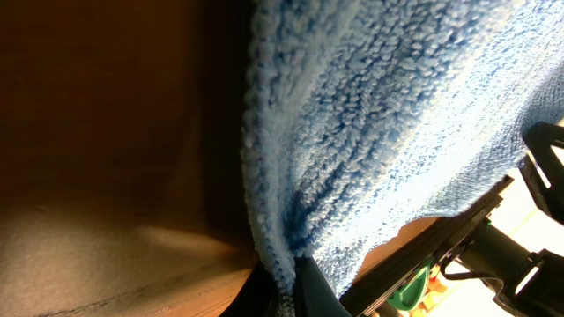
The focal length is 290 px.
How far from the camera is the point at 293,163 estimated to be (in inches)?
2.76

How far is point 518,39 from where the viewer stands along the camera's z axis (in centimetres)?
11.5

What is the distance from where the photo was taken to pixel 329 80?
6.1 centimetres

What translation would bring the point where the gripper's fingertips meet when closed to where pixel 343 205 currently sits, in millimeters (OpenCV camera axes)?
(21, -18, 1)

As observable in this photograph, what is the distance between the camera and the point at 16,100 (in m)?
0.031

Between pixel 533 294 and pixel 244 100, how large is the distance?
407mm

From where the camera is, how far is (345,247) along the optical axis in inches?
4.93

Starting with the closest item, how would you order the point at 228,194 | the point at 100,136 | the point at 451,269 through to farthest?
the point at 100,136 → the point at 228,194 → the point at 451,269

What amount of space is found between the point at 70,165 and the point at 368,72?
61mm

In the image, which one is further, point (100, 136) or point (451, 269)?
point (451, 269)

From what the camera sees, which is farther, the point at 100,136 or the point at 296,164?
the point at 296,164

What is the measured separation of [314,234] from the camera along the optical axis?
93 millimetres

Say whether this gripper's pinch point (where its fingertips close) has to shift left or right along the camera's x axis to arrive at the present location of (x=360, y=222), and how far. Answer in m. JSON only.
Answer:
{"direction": "right", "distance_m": 0.033}

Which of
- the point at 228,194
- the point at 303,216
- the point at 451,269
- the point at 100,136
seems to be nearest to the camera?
the point at 100,136

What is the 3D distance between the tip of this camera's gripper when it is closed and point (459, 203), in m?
0.192

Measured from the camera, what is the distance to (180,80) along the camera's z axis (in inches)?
1.60

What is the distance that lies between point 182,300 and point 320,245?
4.6cm

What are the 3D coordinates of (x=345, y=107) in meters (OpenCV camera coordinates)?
(0.015, -0.013, 0.070)

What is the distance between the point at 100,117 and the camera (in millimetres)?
37

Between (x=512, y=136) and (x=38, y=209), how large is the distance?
0.905 feet

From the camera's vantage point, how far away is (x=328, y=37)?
0.174ft

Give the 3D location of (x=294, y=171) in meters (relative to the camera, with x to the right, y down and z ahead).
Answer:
(0.003, 0.003, 0.073)

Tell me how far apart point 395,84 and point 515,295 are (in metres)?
0.376

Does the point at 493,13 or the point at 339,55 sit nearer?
the point at 339,55

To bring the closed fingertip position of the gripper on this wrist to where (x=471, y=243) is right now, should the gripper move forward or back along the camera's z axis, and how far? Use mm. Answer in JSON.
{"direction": "forward", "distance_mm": 263}

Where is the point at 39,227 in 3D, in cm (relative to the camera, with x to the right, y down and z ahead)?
(-3.6, 1.0, 4.1)

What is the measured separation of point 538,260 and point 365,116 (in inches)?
15.32
